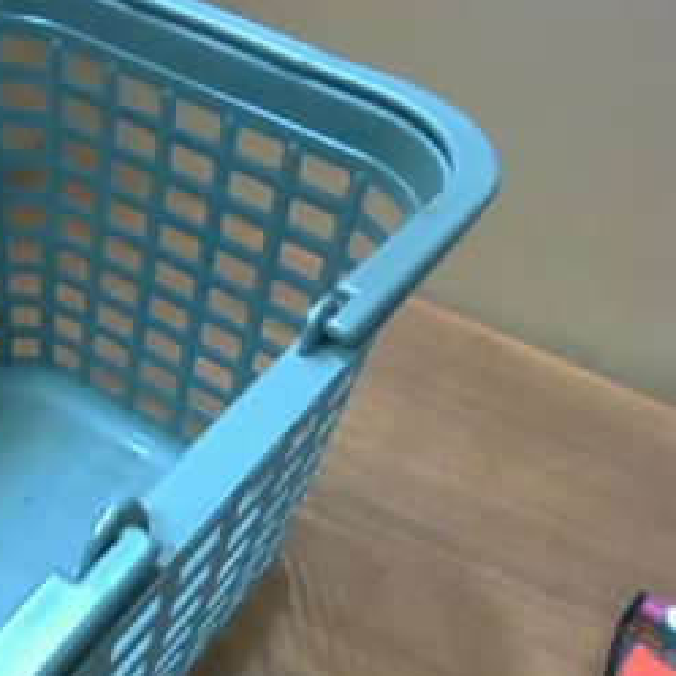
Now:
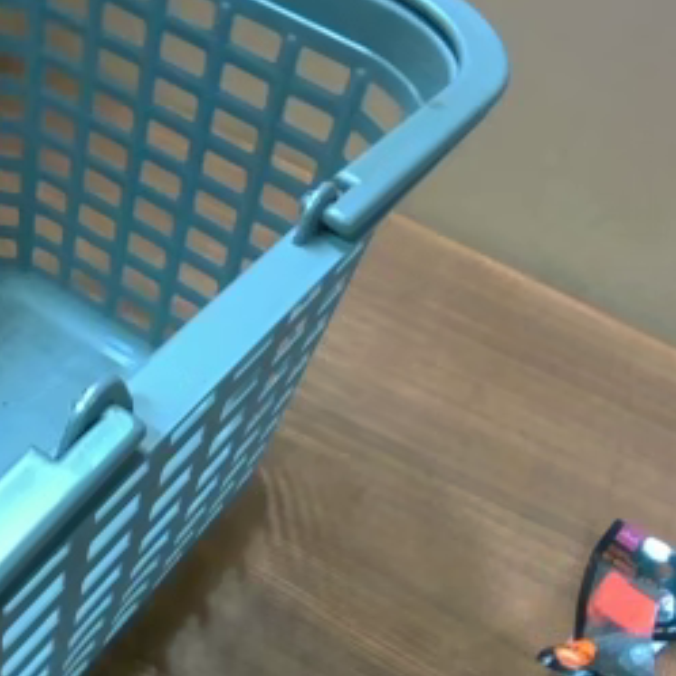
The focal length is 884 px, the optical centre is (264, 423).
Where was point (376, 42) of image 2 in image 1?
[373, 147]
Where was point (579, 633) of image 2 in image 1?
out of view
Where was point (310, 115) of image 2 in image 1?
[314, 216]
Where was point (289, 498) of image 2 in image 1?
[310, 581]
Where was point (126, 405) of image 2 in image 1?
[142, 524]
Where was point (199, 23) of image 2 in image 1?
[205, 134]
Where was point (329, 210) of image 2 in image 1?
[331, 321]
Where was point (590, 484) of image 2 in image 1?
[612, 557]
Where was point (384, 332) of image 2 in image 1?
[398, 412]
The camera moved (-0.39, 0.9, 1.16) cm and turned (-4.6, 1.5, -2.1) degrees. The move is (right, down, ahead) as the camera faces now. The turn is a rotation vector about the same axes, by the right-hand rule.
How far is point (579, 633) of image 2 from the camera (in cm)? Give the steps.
Same point in image 1: out of view, so can't triangulate
Depth by eye ≈ 49.2 cm
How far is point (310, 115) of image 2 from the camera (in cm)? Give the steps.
Same point in image 1: (314, 216)
Lens distortion: small
Corrected for the turn = (314, 216) rotated by (4.6, -1.5, 2.1) degrees = (301, 141)
Parallax in y = 141 - 115 = 26 px
Pixels from centre = 141 - 423 = -282 px
Depth = (focal length * move down - pixels from centre * move ahead) / parallax = (884 * 0.9 - (-282) * 1.16) / 26 = (795.6 - (-327.12)) / 26 = 1122.72 / 26 = 43.2 cm
